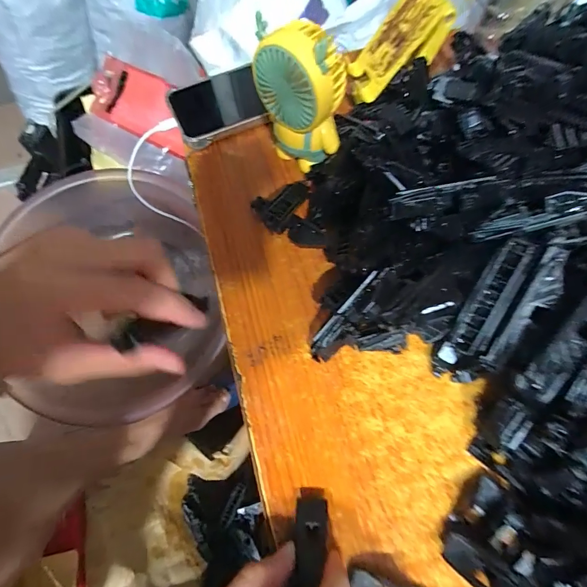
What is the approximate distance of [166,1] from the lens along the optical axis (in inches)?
31.70

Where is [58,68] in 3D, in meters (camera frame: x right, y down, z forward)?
(-0.626, -0.599, 0.909)

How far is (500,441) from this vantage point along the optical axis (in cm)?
19.9

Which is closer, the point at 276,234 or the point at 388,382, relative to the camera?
the point at 388,382

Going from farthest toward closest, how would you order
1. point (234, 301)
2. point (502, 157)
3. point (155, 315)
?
1. point (234, 301)
2. point (502, 157)
3. point (155, 315)

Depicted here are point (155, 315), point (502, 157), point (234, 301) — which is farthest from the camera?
point (234, 301)

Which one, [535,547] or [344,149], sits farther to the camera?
[344,149]

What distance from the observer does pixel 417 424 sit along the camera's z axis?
224 mm

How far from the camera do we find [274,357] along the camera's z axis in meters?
0.247

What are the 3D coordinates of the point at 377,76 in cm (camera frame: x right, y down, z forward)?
(7.9, -20.4, 32.2)

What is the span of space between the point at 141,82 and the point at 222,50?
43.8 centimetres

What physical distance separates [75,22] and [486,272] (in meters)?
1.148

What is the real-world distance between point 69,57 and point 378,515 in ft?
4.025

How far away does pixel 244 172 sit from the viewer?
0.327m

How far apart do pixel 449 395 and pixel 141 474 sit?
48.5cm

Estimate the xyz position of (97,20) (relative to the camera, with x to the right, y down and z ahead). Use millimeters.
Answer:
(-496, -689, 864)

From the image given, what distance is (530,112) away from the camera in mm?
208

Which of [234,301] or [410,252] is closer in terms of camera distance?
[410,252]

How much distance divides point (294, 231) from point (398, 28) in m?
0.206

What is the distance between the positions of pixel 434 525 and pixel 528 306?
138 mm

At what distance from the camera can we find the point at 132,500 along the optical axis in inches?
19.42

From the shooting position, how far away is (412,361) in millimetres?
242

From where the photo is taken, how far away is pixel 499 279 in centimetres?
20.8
